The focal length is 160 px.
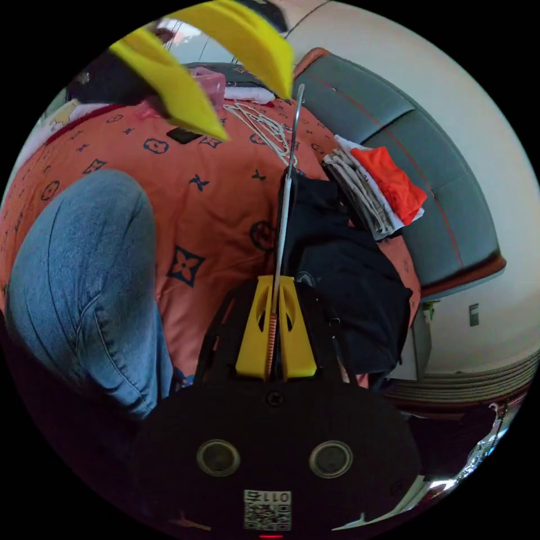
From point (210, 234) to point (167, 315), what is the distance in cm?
15.0

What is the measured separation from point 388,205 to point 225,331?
0.540m

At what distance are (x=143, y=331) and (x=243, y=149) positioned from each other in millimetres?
468

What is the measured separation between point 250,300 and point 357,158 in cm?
55.9

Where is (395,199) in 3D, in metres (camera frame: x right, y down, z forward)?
(0.369, -0.223, 0.354)

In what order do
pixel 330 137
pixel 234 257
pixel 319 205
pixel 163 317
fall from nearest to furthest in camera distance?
pixel 163 317 → pixel 234 257 → pixel 319 205 → pixel 330 137

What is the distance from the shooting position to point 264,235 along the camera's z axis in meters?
0.311

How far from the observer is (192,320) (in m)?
0.214

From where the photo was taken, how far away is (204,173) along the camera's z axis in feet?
0.930

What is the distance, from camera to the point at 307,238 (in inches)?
13.23

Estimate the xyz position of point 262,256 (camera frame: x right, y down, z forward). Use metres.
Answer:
(-0.017, -0.034, 0.298)

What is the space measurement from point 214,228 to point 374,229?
487mm

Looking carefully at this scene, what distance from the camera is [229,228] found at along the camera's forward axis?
28.0cm

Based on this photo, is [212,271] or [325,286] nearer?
[212,271]

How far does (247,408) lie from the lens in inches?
1.60

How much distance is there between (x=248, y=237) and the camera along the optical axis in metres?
0.295

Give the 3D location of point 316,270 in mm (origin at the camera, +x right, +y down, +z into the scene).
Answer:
(94, -10, 322)

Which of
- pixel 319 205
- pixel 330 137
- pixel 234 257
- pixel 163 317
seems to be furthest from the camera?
pixel 330 137

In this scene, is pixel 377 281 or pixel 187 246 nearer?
pixel 187 246

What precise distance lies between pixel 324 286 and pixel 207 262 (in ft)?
0.761

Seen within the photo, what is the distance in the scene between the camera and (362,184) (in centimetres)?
41.3

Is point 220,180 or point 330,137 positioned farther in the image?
point 330,137

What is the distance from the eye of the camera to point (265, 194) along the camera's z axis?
13.42 inches
